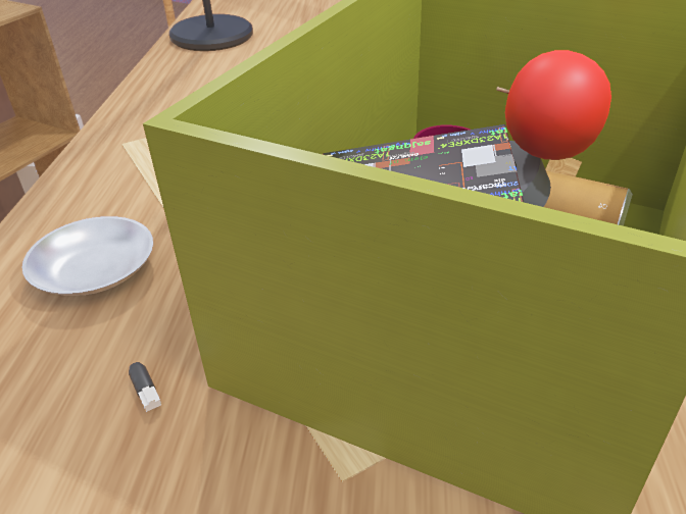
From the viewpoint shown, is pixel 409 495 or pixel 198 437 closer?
pixel 409 495

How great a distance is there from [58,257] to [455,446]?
0.421 metres

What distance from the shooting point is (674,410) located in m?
0.301

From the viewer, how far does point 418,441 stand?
0.411 meters

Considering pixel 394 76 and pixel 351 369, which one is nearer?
pixel 351 369

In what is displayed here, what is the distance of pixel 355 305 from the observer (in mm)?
363

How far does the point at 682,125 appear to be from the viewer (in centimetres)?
59.6

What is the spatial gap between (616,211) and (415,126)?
261 millimetres

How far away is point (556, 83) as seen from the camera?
421 millimetres

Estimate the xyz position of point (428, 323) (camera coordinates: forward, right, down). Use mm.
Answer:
(345, 46, 36)

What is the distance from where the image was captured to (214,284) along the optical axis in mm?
414

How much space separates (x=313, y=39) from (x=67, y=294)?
0.297m

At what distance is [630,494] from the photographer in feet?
1.142

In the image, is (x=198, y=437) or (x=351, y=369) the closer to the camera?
(x=351, y=369)

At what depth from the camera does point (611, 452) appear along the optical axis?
0.336 metres

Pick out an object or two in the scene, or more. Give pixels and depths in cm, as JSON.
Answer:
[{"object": "bowl", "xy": [88, 256], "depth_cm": 62.3}, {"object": "plug", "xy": [144, 386], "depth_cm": 48.6}, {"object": "block", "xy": [564, 166], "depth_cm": 61.0}]

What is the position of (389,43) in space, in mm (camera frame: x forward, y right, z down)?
(602, 44, -200)

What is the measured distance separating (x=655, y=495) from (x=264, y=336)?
275 millimetres
